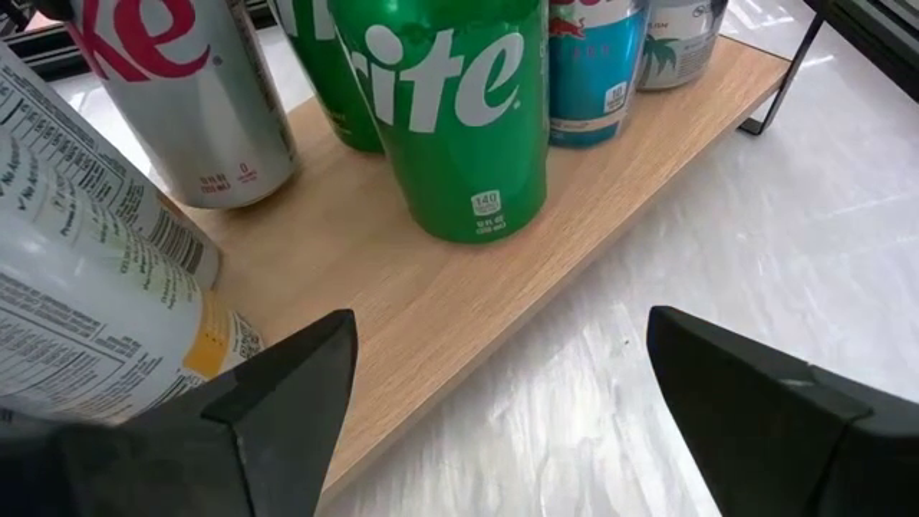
If a sheet were pulled sideways across the picture so it covered the green can at (x=448, y=55) before the Diet Coke can at (x=170, y=50), which side would it come from, right or left?
1) left
2) right
2) right

Suppose the picture is reflected across a vertical line. Would the Diet Coke can at (x=170, y=50) then sit to the left or right of the blue can at (x=598, y=28)?
1) right
2) left
1) right

Picture this frame reflected across its horizontal center line. On which side of the blue can at (x=598, y=28), right or left, does the green can at (x=448, y=55) land?
1) left
2) right
1) left

